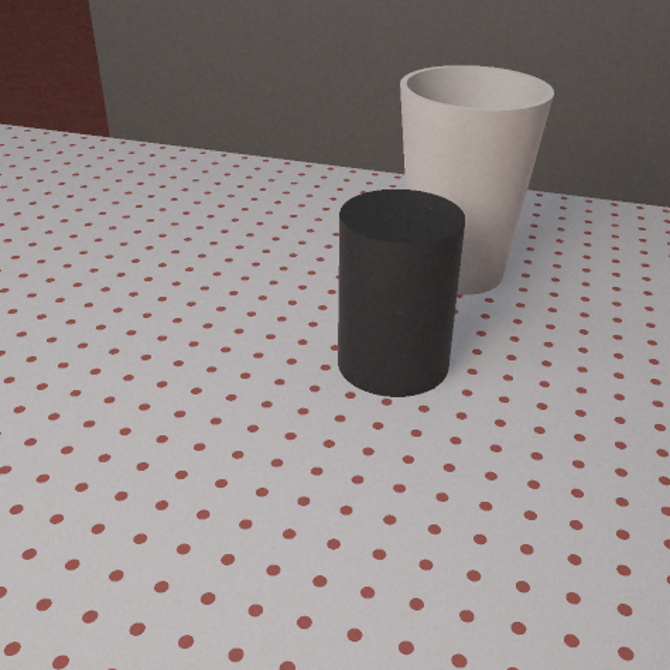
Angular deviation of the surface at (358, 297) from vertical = 0 deg
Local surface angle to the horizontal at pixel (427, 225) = 0 deg
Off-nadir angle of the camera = 56 deg
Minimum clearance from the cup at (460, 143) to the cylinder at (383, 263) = 35 millimeters
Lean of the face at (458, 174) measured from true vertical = 6 deg
